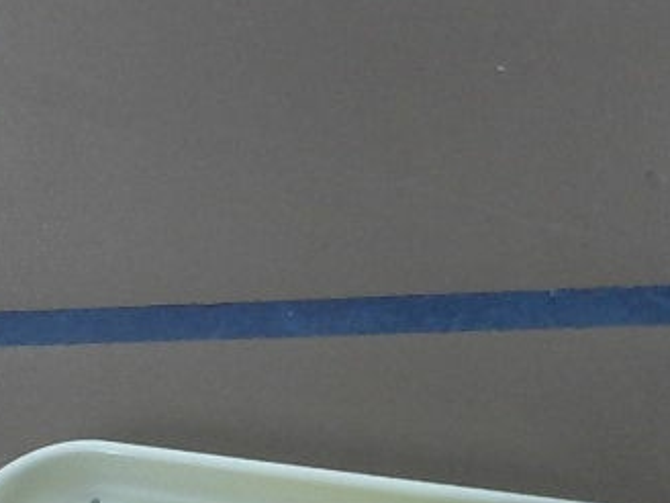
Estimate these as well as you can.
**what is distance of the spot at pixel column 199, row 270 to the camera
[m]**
0.240

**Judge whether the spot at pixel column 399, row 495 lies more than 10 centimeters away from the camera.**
yes

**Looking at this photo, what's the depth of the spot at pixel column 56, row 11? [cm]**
28.7

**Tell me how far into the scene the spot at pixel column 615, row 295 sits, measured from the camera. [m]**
0.221

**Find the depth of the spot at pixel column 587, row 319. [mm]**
220

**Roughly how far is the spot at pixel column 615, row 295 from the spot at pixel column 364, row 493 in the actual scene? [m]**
0.074

